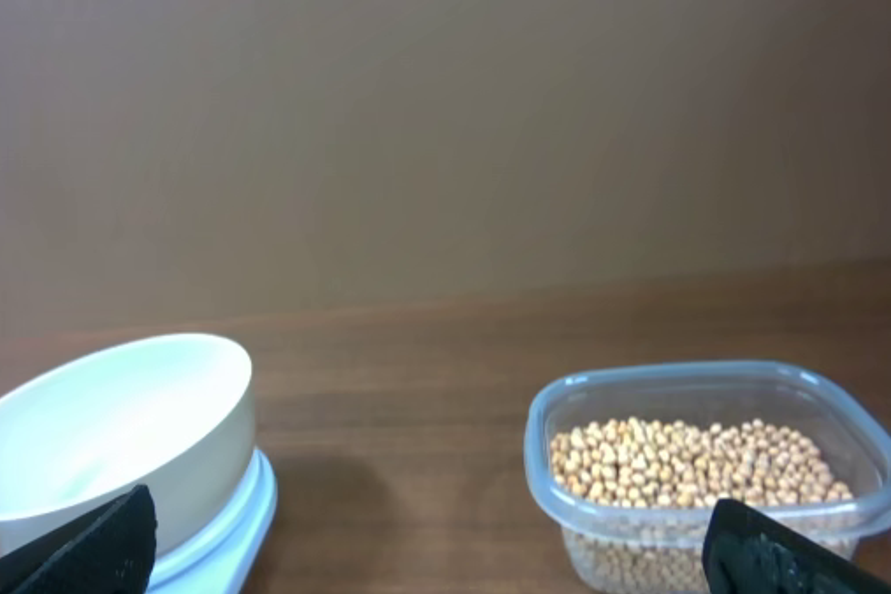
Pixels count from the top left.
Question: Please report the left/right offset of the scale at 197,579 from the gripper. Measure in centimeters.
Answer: left 12.5 cm

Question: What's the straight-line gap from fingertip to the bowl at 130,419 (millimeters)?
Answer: ~361 mm

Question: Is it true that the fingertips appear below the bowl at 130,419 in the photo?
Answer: yes

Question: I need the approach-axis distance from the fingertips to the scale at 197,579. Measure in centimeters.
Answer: ~14.2 cm

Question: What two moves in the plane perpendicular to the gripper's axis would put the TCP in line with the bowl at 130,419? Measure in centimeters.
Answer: left 20.8 cm, then down 15.5 cm

